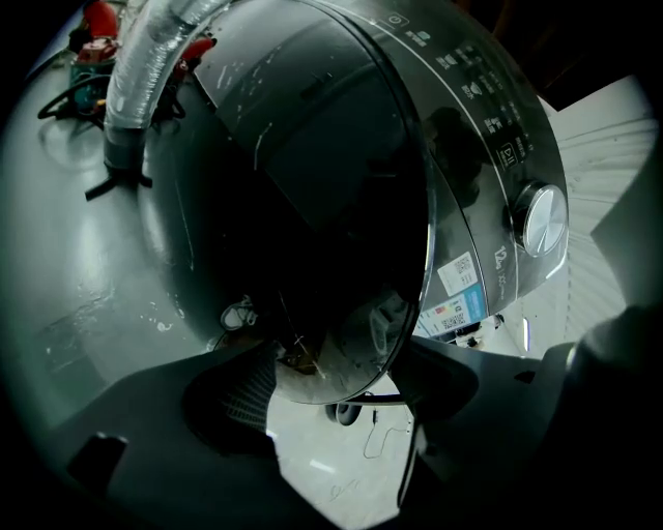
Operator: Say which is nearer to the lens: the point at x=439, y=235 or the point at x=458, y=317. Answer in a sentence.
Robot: Of the two, the point at x=439, y=235 and the point at x=458, y=317, the one nearest the camera is the point at x=439, y=235.
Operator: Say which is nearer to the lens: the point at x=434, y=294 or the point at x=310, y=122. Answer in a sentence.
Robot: Of the two, the point at x=434, y=294 and the point at x=310, y=122, the one nearest the camera is the point at x=310, y=122.
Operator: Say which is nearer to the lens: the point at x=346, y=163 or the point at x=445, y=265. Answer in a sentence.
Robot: Of the two, the point at x=346, y=163 and the point at x=445, y=265, the one nearest the camera is the point at x=346, y=163.
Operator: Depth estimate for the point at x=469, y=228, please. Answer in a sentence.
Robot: The z-distance from the camera to the point at x=469, y=228 is 9.9 cm.
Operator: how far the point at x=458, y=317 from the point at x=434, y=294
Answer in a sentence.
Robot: The point at x=458, y=317 and the point at x=434, y=294 are 5.5 cm apart.
